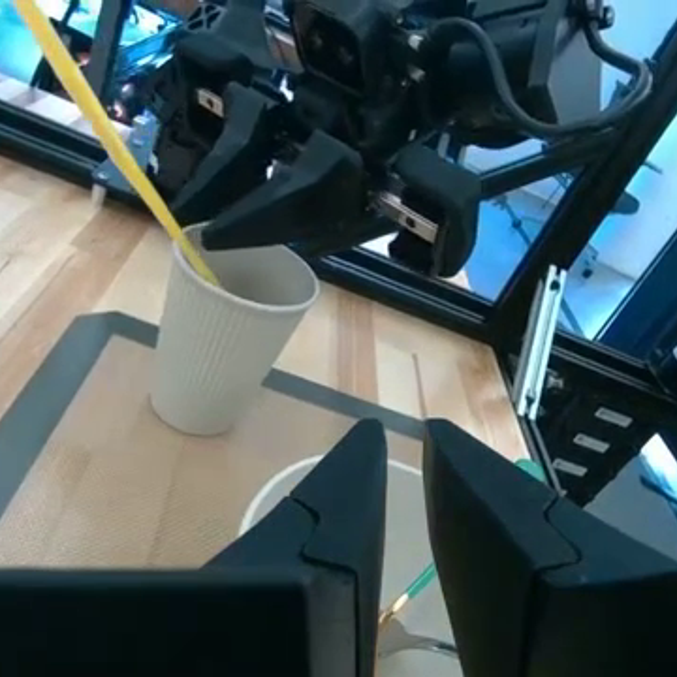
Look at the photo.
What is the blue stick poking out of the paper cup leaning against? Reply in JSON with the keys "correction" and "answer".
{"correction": "The stick is yellow, not blue.", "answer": "the rim of the cup"}
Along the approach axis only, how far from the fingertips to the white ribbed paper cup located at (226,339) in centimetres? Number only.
21.9
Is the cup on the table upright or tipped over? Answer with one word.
Upright
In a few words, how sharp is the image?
Slightly soft and grainy
